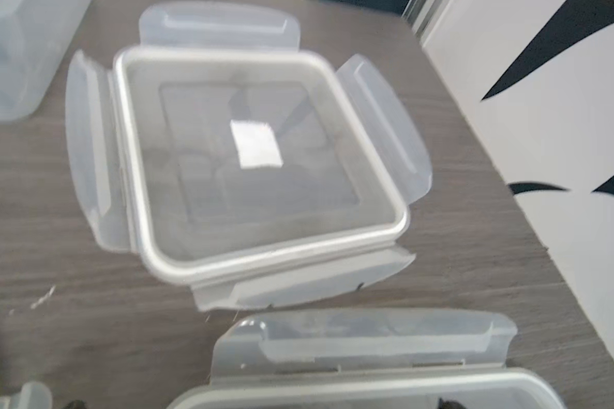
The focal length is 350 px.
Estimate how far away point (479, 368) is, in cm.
18.5
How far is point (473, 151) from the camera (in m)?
0.297
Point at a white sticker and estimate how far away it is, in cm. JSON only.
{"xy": [253, 134], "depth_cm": 23.6}
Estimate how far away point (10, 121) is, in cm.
19.7
